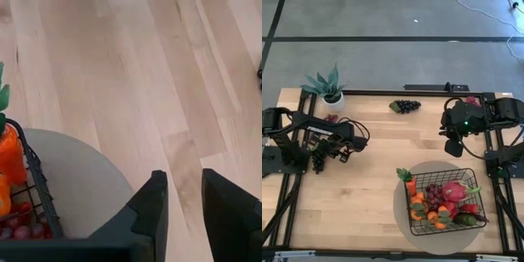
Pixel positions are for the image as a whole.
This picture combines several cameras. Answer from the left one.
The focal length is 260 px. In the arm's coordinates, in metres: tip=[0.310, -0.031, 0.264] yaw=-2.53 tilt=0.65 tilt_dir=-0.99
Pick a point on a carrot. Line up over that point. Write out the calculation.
Carrot: at (2, 154)
Going straight down, the gripper lands at: (156, 209)
Gap right in the picture ≈ -0.160 m
Gap up in the picture ≈ 0.049 m
Picture right, in the arm's axes = (cos(yaw), sin(yaw)) = (cos(-2.53), sin(-2.53)) = (-0.819, -0.574)
Picture up, in the arm's axes = (-sin(yaw), cos(yaw)) = (0.574, -0.819)
Move = gap right × picture right + gap up × picture up = -0.160 × (-0.819, -0.574) + 0.049 × (0.574, -0.819) = (0.159, 0.052) m
Goal = tip + move = (0.310, -0.031) + (0.159, 0.052) = (0.469, 0.021) m
Distance to move = √(0.159² + 0.052²) = 0.167 m
Lined up before moving (within 0.02 m)? 0.167 ≥ 0.02, so no
